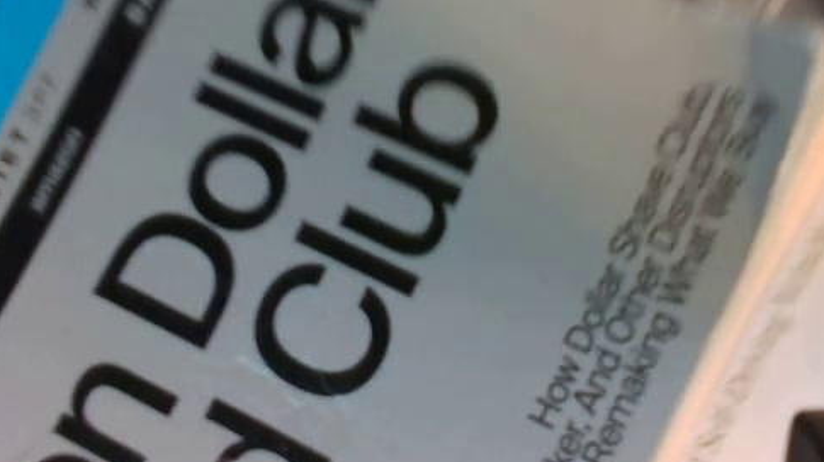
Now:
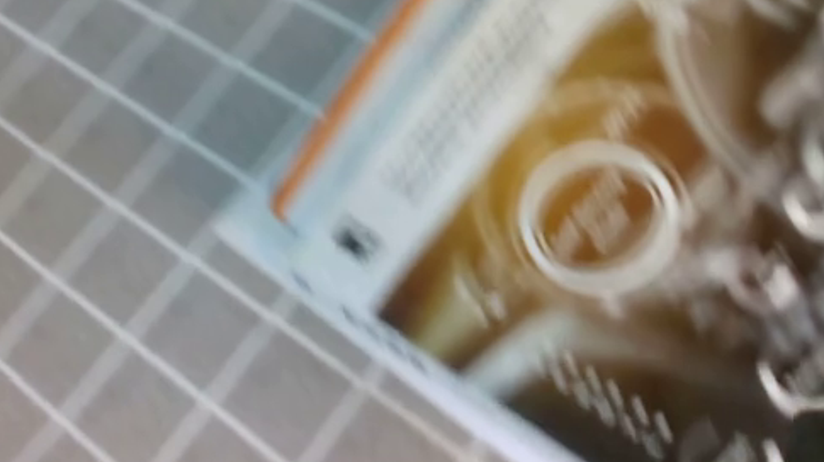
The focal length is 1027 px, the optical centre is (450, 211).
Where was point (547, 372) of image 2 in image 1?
out of view
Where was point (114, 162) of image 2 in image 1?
out of view
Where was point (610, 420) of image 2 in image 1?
out of view
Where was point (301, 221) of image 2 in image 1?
out of view
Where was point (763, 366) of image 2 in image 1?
out of view
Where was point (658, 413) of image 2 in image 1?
out of view
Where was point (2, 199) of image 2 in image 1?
out of view
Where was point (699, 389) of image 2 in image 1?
out of view
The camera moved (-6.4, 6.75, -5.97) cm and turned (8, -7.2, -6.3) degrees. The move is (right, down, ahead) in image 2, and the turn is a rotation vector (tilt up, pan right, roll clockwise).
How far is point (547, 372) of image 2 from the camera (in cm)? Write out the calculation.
In image 1: out of view, so can't triangulate
Depth by eye ≈ 24.0 cm
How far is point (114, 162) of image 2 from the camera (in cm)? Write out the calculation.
In image 1: out of view, so can't triangulate
Depth by eye ≈ 44.8 cm
